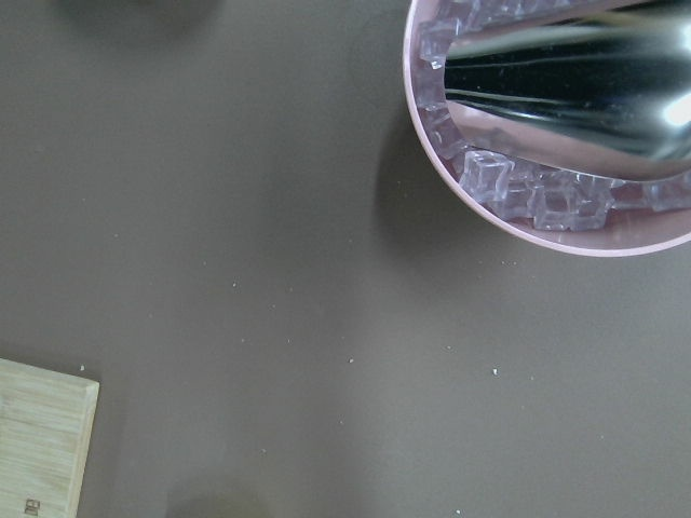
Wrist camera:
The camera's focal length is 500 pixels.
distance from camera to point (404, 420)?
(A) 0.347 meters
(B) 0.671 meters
A
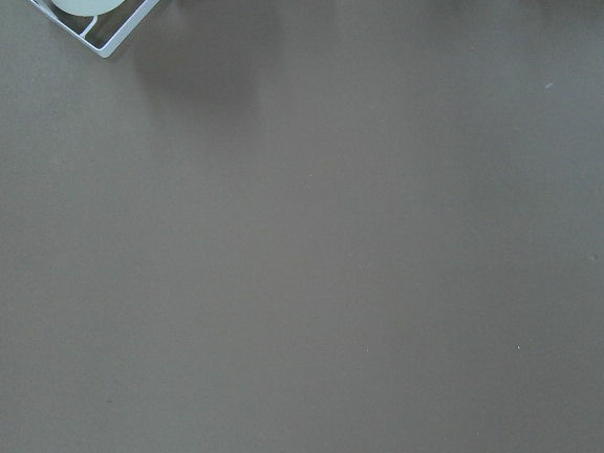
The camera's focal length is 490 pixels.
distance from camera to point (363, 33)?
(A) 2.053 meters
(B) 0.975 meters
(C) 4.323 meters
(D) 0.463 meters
D
